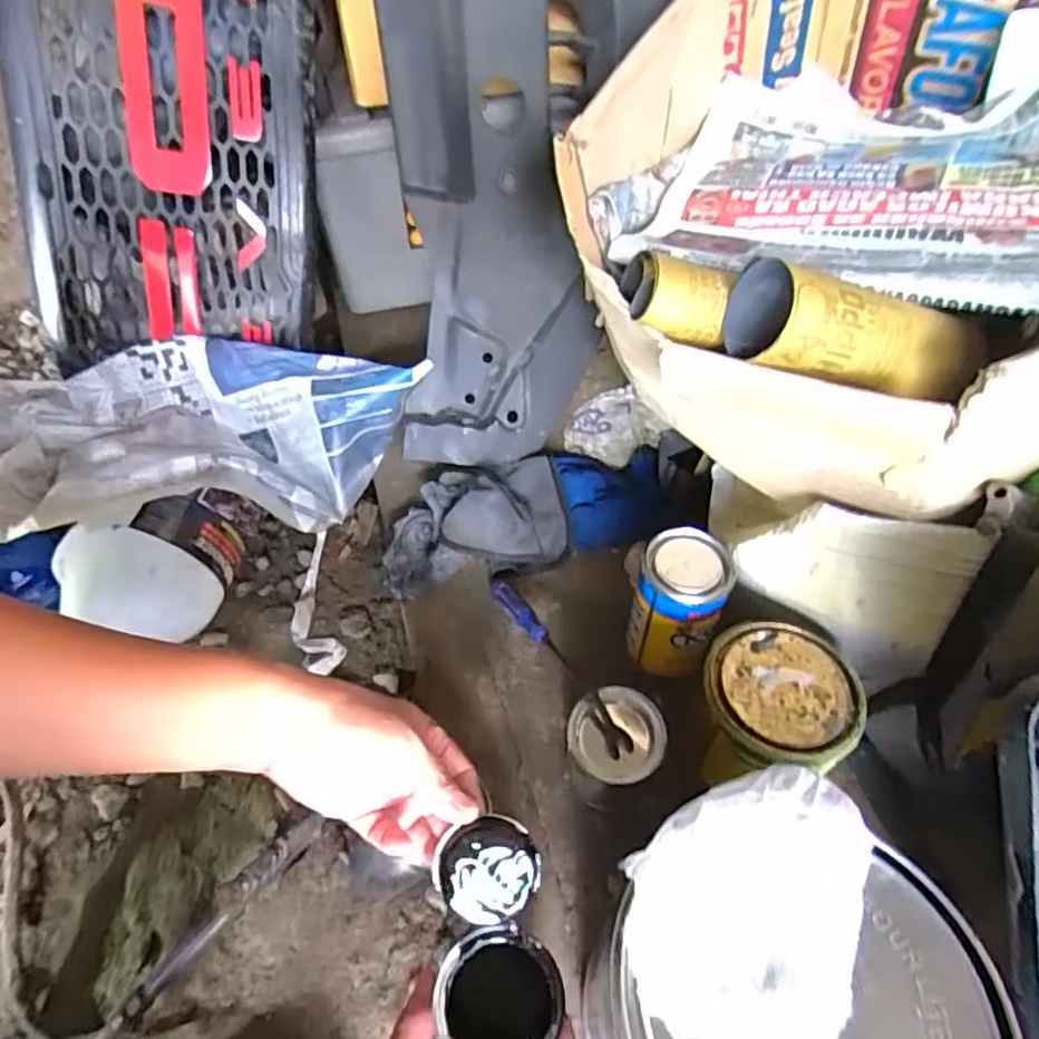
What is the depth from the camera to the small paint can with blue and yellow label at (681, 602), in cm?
55.4
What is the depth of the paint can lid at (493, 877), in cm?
38.0
